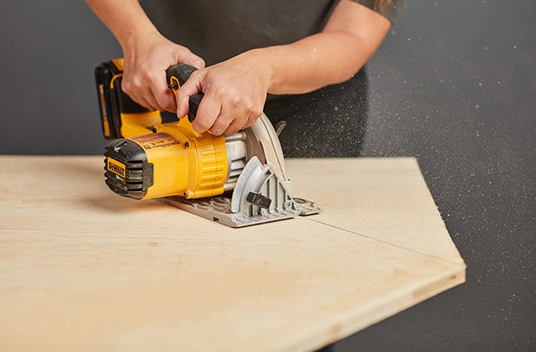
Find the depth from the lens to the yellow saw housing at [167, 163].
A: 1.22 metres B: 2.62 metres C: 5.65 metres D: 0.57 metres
A

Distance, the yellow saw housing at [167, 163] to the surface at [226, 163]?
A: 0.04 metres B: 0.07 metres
B

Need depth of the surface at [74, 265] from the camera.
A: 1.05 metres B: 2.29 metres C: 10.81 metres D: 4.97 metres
A

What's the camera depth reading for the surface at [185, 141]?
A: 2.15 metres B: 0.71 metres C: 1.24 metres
C

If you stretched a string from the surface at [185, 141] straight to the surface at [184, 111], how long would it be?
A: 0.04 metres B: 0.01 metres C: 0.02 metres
A

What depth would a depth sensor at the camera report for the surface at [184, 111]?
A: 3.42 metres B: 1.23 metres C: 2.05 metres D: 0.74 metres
B

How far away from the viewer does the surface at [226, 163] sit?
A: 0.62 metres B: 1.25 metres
B

